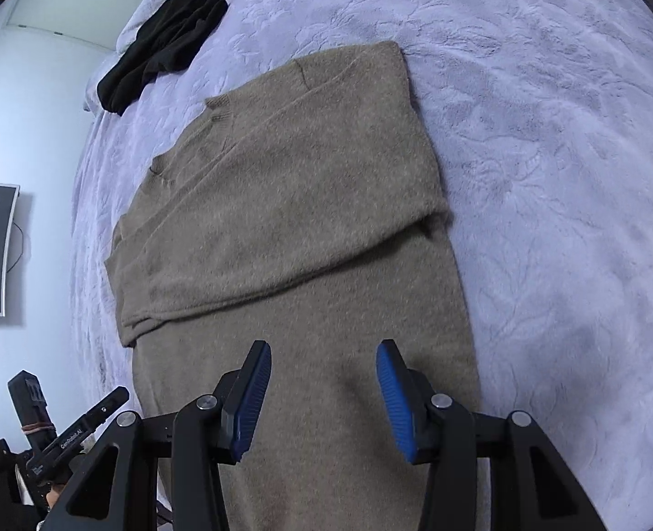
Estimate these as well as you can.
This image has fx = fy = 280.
### Give me the depth of the spot at 220,57. [cm]
28.4

### Does the lavender embossed bedspread at 559,192 appear deeper in the image than the spot at 268,461?
nope

### Which has the larger distance to the camera, the spot at 177,67 or the spot at 289,257?
spot at 177,67

### need distance the olive-brown knit sweater at 293,220 to the lavender embossed bedspread at 559,192
[cm]
17.1

### Which object has the greater depth, the spot at 420,428 or the olive-brown knit sweater at 293,220?
olive-brown knit sweater at 293,220

### distance camera the spot at 365,420
[cm]
14.8

